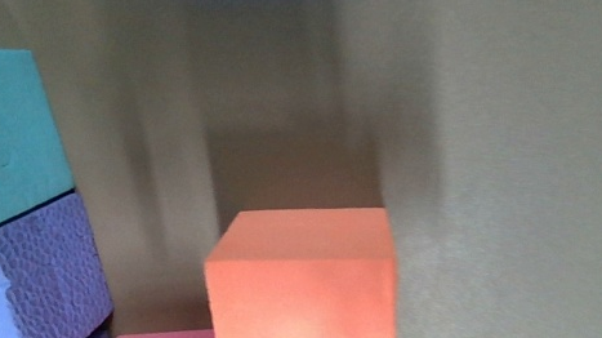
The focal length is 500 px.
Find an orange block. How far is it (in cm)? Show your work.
Pixel: (301, 280)
Opposite edges: (213, 314), (394, 312)
Size in pixels = √((394 - 213)² + (314 - 312)²) = 181 px
True size ≈ 5.8 cm
Distance = focal length × true size / size in pixels = 500 × 5.8 / 181 = 16.0 cm
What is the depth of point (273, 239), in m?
0.177
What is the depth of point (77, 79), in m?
0.206
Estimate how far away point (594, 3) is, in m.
0.181
